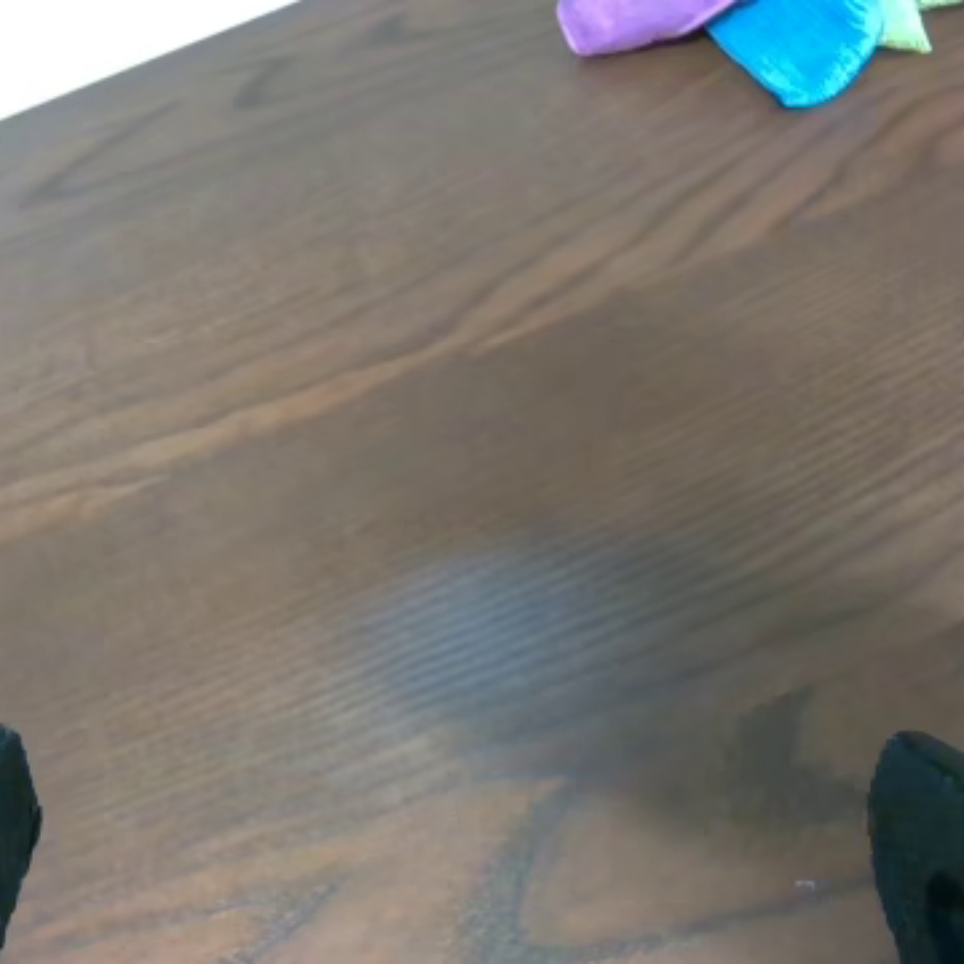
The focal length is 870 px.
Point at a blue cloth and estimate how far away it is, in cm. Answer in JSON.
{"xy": [801, 41], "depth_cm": 42.4}
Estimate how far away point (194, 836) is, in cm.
28.6
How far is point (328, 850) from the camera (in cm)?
27.5
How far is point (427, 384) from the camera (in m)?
0.37
